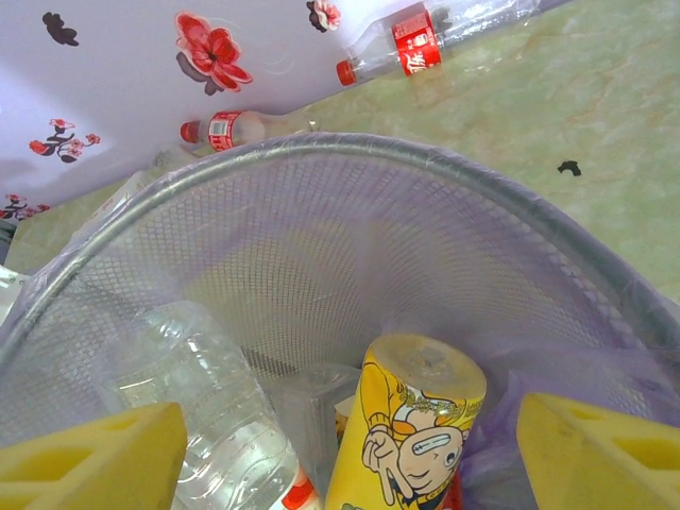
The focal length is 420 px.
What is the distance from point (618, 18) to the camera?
44.4 cm

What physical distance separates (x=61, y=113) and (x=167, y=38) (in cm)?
22.1

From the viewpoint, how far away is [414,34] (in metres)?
0.477

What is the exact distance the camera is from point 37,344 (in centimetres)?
18.3

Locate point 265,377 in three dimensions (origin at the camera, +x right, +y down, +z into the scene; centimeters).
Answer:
(-5.9, 9.2, 31.1)

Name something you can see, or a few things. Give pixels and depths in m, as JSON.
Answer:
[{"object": "bin", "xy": [320, 244], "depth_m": 0.218}]

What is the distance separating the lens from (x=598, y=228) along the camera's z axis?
36.6 cm

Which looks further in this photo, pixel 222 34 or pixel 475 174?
pixel 222 34

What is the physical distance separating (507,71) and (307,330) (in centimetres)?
38.5

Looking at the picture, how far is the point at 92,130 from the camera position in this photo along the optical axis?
0.630 meters

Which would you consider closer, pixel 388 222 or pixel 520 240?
pixel 520 240

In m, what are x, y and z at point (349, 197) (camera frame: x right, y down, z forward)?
(0.003, -0.024, 0.173)

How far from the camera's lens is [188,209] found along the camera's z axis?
7.23 inches

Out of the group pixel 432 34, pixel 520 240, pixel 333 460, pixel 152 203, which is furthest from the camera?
pixel 432 34

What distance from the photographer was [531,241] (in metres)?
0.114

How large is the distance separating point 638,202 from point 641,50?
178 mm

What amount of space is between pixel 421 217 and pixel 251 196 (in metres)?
0.075

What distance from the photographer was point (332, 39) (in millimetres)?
530
